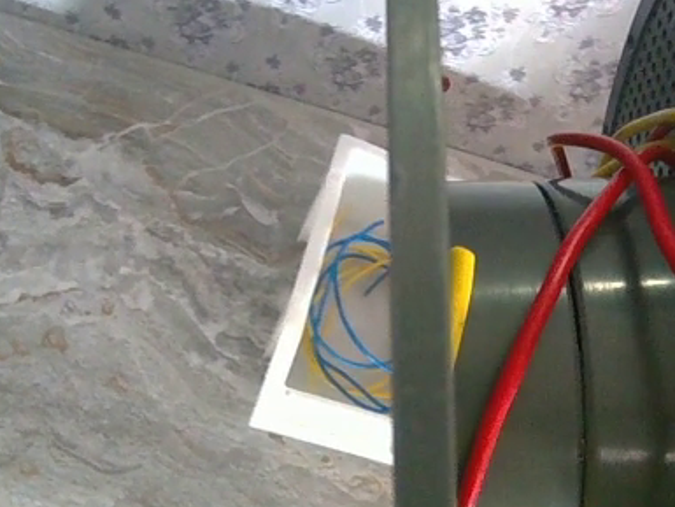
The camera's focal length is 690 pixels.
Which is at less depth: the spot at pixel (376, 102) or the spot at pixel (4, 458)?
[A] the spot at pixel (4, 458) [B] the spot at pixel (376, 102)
[A]
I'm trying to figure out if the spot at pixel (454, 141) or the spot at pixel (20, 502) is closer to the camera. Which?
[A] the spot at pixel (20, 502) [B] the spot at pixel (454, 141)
[A]
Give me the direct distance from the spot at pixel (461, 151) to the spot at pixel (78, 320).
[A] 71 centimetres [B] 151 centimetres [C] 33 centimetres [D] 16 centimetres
[C]
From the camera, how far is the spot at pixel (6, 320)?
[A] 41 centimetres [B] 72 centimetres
[A]
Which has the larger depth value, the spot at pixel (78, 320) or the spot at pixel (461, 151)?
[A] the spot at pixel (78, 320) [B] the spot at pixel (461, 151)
[B]
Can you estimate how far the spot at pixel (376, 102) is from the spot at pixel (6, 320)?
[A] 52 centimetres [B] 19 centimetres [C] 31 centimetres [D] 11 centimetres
[C]
